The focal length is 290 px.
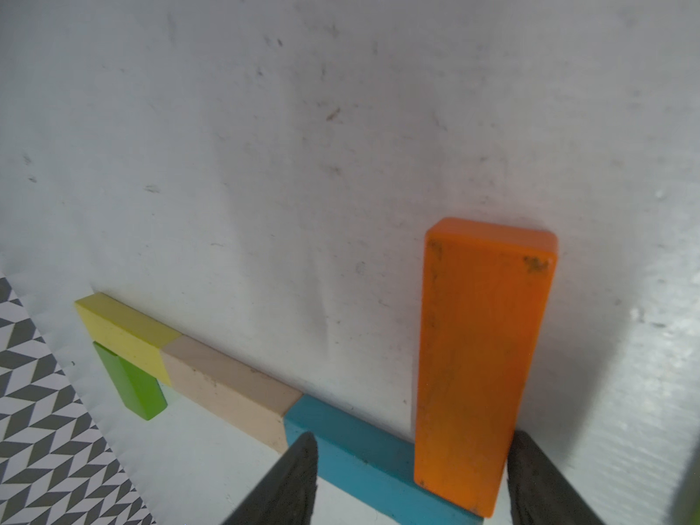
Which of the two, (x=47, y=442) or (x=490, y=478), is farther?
(x=47, y=442)

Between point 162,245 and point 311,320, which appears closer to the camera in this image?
point 311,320

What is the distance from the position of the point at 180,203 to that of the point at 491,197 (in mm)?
114

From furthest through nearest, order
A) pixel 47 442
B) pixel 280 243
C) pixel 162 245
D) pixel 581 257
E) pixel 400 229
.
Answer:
pixel 47 442 > pixel 162 245 > pixel 280 243 > pixel 400 229 > pixel 581 257

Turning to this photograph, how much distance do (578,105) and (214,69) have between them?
92 millimetres

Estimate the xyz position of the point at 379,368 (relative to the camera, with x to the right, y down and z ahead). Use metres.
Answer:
(0.011, 0.035, 0.103)

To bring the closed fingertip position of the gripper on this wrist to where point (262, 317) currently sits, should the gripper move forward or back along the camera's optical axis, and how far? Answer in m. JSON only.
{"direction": "forward", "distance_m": 0.034}

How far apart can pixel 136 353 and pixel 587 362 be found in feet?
0.700

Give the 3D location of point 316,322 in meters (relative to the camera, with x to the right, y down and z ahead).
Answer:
(-0.011, 0.021, 0.110)

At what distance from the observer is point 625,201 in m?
0.050

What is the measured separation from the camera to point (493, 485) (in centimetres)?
7.8

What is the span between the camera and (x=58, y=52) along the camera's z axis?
125 millimetres

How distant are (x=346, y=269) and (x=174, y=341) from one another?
0.398 feet

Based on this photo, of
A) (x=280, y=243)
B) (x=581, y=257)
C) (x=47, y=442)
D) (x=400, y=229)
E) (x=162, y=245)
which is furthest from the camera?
(x=47, y=442)

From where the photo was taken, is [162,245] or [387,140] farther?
[162,245]

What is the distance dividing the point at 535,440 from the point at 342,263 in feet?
0.252

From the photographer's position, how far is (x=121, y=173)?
136mm

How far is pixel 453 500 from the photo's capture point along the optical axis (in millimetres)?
89

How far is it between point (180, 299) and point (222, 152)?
3.34 inches

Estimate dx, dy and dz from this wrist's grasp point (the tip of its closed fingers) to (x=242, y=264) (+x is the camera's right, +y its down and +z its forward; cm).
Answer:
(-5.8, -5.2, 2.7)

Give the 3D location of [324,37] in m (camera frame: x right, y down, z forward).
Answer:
(-0.005, -0.048, 0.070)

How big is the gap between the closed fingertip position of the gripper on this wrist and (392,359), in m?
0.023

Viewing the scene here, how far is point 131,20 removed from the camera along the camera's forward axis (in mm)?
99

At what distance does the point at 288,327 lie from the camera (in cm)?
12.1

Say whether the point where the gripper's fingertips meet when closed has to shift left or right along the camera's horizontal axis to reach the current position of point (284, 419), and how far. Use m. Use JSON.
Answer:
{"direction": "left", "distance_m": 0.044}

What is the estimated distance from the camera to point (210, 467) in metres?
0.244

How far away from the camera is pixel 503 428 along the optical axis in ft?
0.224
